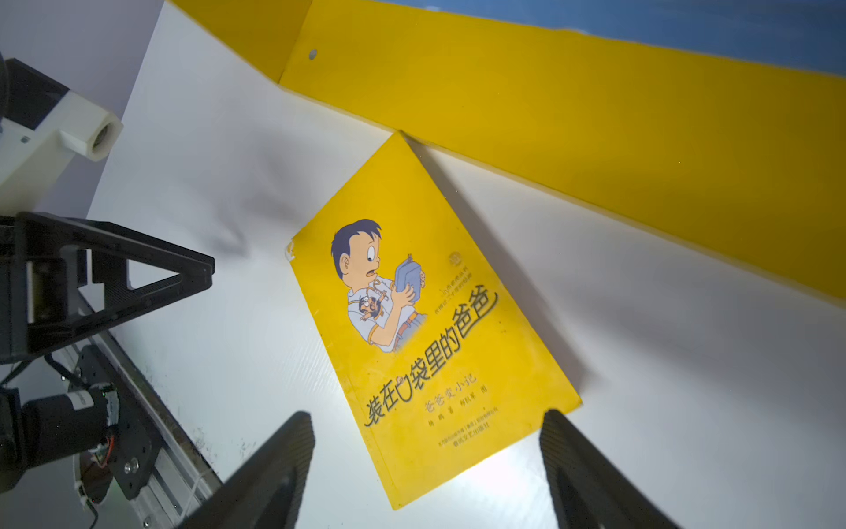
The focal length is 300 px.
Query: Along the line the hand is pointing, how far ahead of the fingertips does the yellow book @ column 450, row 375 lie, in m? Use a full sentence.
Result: Along the tool axis, the yellow book @ column 450, row 375 sits beyond the tool tip by 0.081 m.
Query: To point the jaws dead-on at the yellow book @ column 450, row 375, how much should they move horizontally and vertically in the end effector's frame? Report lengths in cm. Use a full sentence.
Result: To line the gripper up with the yellow book @ column 450, row 375 in its own frame, it should move 1.8 cm right and 6.4 cm down.
